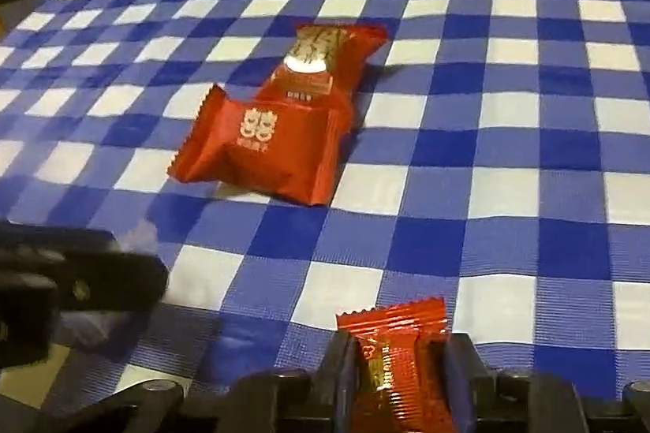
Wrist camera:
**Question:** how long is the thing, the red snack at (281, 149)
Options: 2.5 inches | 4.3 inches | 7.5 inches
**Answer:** 2.5 inches

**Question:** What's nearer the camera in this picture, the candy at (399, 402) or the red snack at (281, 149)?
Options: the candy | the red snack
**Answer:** the candy

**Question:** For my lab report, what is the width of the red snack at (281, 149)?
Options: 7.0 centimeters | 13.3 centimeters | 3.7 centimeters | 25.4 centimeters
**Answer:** 3.7 centimeters

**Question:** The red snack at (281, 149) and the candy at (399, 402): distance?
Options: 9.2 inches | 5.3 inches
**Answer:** 5.3 inches

